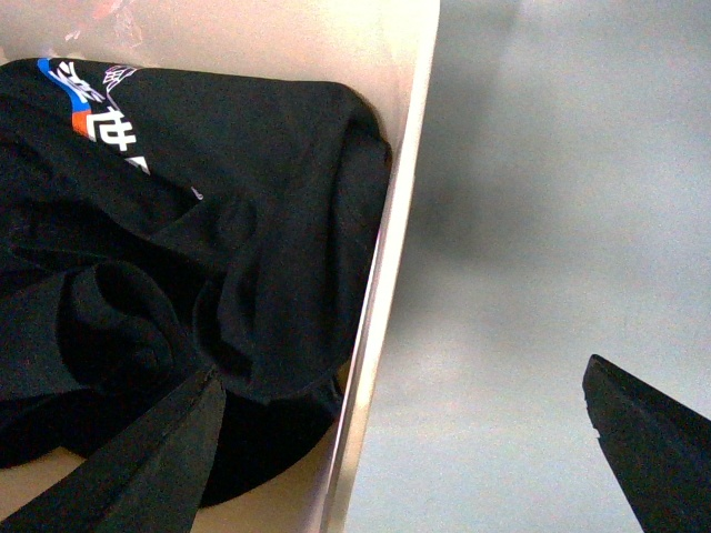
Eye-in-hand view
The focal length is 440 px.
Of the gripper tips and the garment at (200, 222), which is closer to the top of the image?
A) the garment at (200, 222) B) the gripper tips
A)
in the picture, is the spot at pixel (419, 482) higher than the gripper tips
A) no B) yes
A)
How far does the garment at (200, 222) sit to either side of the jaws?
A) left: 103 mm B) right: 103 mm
A)
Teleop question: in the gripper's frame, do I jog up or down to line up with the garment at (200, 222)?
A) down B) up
A)
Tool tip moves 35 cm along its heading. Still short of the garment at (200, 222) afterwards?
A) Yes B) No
B)
